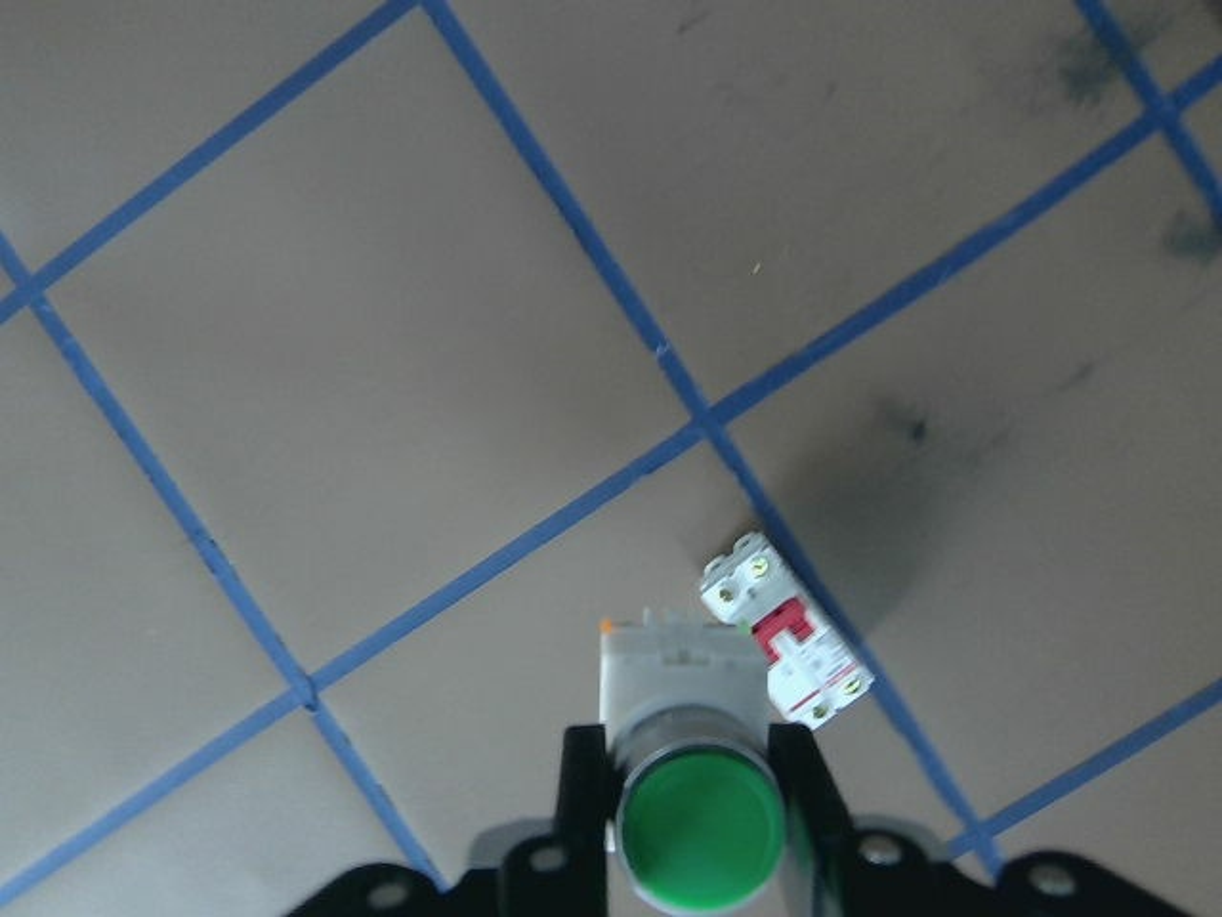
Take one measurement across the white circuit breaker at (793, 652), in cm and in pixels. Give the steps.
Actual span ≈ 8.2 cm
Endpoints: (720, 555), (839, 712)
Apparent span = √((839 - 720)² + (712 - 555)²) = 197 px
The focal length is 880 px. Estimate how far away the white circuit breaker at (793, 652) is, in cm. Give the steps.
Distance from the camera = focal length · actual span / apparent span = 880 · 8.2 / 197 = 36.6 cm
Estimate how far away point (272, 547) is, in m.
0.434
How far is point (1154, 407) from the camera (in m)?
0.405
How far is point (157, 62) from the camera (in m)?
0.418
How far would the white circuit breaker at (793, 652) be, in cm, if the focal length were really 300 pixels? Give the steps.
Distance from the camera = focal length · actual span / apparent span = 300 · 8.2 / 197 = 12.5 cm
